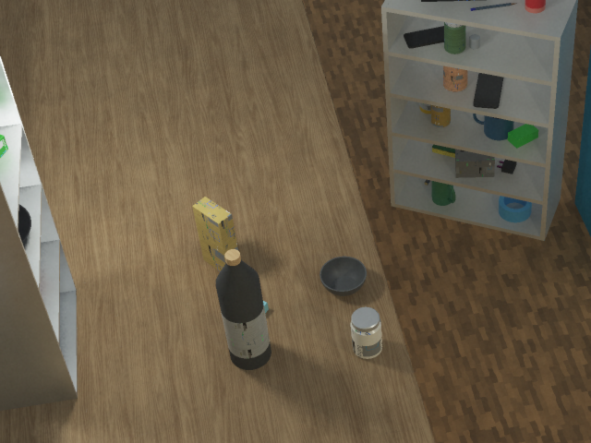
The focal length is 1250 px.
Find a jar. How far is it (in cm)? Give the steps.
Pixel: (366, 332)
Edge pixels: (366, 307), (366, 358)
Span in the image = 358 - 307 = 51 px
Actual span ≈ 11.1 cm
Distance = focal length * actual span / span in the image = 1250 * 11.1 / 51 = 272.1 cm
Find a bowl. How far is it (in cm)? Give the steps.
Pixel: (343, 275)
Edge pixels: (319, 276), (366, 276)
Span in the image = 366 - 319 = 47 px
Actual span ≈ 10.1 cm
Distance = focal length * actual span / span in the image = 1250 * 10.1 / 47 = 268.6 cm
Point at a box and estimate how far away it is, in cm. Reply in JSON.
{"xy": [214, 232], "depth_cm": 271.7}
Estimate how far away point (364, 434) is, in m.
2.484
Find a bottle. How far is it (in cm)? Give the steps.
Pixel: (243, 313)
Edge pixels: (222, 313), (263, 305)
Span in the image = sqrt((263 - 222)^2 + (313 - 305)^2) = 42 px
Actual span ≈ 8.5 cm
Distance = focal length * actual span / span in the image = 1250 * 8.5 / 42 = 253.0 cm
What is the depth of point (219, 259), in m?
2.784
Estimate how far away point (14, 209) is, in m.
2.283
